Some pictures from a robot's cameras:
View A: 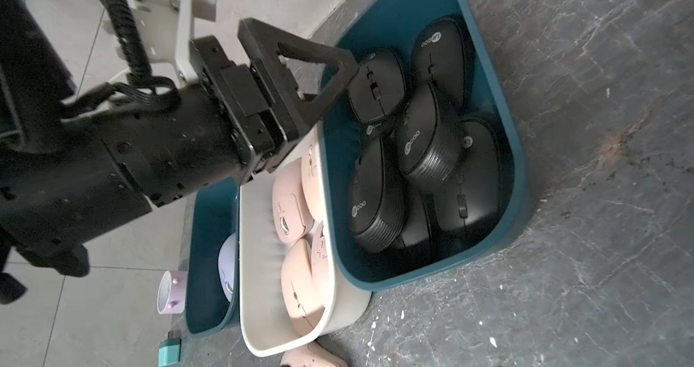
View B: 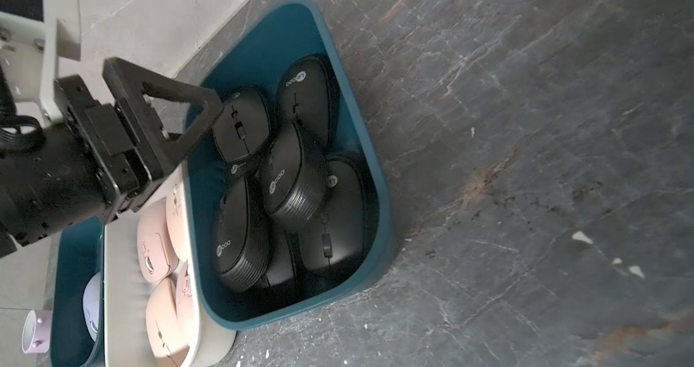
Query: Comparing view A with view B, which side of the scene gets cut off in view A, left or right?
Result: Right.
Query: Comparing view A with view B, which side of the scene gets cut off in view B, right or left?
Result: Left.
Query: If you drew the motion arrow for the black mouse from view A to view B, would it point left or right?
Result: Left.
